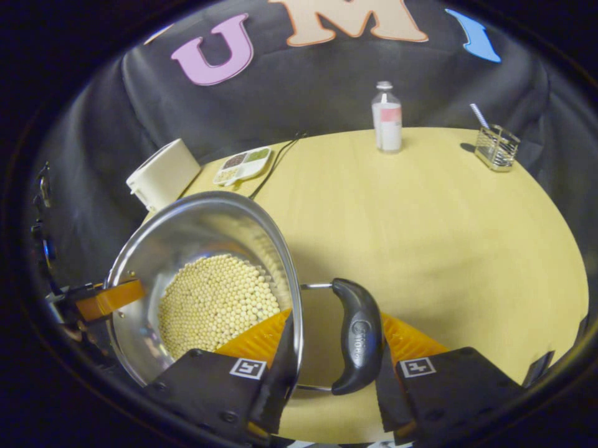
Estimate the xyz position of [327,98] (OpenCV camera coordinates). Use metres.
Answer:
(0.062, -0.402, 0.453)

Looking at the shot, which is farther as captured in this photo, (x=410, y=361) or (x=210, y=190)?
(x=210, y=190)

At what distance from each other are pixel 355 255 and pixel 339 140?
0.40m

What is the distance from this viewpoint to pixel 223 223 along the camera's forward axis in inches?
7.58

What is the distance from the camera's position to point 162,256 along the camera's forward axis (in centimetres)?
21.4

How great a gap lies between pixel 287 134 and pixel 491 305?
67.4 centimetres

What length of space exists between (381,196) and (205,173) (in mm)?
536

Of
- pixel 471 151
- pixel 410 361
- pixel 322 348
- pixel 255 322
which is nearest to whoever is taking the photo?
pixel 410 361

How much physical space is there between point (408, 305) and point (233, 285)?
197mm

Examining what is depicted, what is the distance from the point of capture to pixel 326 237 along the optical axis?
295 millimetres

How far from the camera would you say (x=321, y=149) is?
487 millimetres

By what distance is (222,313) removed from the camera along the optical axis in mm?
176

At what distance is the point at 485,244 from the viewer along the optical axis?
0.648 feet

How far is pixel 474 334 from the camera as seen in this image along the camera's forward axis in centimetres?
12.9

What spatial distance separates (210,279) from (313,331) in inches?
5.37

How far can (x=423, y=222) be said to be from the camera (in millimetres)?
260

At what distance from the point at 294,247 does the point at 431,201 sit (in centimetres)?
24.4

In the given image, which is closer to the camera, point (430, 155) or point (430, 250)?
point (430, 250)

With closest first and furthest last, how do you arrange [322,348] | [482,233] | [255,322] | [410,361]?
[410,361]
[255,322]
[322,348]
[482,233]

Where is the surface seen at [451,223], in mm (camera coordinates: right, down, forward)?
(232, -4, 243)

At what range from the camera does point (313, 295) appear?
0.23 metres

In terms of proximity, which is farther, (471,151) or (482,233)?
(471,151)

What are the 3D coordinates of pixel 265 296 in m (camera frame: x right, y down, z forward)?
(-0.033, 0.077, 0.176)
